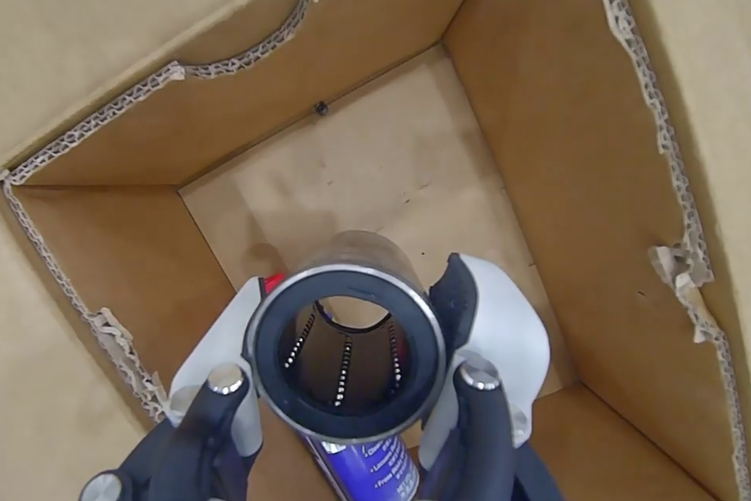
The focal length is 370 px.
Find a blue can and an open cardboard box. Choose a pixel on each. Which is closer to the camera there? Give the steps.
Blue can: at (367, 473), depth ~ 26.5 cm
Open cardboard box: at (548, 199), depth ~ 22.3 cm
Depths: 22.3 < 26.5
Closer to the camera: open cardboard box
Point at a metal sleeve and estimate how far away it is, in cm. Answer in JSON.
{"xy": [348, 417], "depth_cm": 9.8}
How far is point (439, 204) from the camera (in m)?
0.279
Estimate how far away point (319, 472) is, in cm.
28.3
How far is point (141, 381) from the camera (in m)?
0.162
